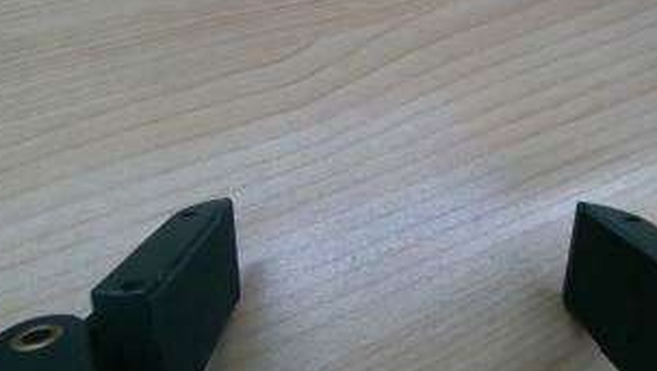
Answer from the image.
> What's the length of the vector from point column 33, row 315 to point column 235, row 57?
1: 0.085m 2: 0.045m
1
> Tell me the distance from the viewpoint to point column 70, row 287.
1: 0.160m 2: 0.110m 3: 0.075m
2
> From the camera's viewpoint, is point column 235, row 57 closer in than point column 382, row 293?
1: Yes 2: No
2
